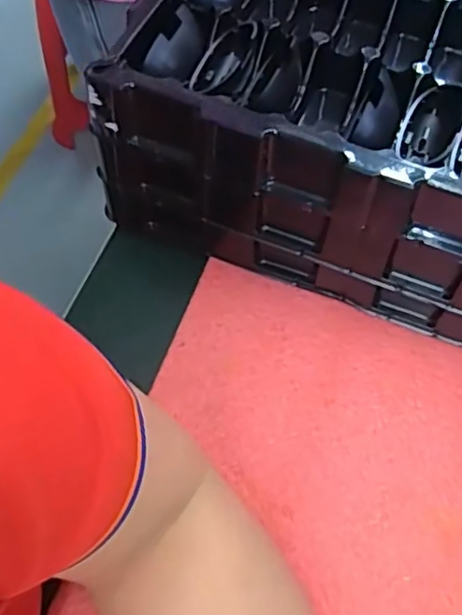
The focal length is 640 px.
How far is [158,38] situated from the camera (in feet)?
1.150

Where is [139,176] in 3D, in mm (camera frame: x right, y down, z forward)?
(-54, -81, 388)

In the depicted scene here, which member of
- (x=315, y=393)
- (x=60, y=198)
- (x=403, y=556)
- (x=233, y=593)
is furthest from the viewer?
(x=60, y=198)

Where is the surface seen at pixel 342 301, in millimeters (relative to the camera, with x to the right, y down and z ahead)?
(72, -5, 404)

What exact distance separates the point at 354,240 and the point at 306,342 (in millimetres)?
77

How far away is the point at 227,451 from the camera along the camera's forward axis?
0.367m

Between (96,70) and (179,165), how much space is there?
0.067 metres

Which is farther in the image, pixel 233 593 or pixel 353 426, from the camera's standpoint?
pixel 353 426

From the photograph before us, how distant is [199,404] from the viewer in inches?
14.95

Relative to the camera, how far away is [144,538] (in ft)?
0.921

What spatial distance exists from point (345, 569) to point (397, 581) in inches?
1.07

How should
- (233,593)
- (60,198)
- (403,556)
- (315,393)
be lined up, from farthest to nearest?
(60,198) → (315,393) → (403,556) → (233,593)

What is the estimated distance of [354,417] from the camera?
37.6 cm

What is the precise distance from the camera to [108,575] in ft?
0.944

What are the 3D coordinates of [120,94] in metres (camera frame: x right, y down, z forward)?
(-0.058, -0.114, 0.337)

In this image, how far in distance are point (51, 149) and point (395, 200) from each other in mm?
1191

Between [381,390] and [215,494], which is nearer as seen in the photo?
[215,494]

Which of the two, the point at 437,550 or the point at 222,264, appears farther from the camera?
the point at 222,264

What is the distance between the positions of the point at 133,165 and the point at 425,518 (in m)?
0.257

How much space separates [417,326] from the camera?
15.54 inches

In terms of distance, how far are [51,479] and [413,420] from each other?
0.236 meters

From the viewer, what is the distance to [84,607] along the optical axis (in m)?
0.334

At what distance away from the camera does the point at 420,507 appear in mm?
352
